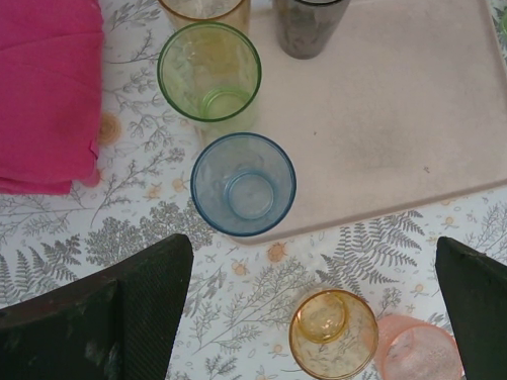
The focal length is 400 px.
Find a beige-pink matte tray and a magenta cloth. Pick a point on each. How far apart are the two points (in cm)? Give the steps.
Beige-pink matte tray: at (397, 121), depth ~ 47.9 cm
Magenta cloth: at (46, 35), depth ~ 37.9 cm
Gap in the image plane ~ 36.6 cm
Depth gap = 47.9 - 37.9 = 10.0 cm
Straight-line distance = sqrt(gap in the image plane**2 + depth gap**2) = sqrt(36.6**2 + 10.0**2) = 37.9 cm
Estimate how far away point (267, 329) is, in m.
0.445
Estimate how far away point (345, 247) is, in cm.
46.3
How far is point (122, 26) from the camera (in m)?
0.457
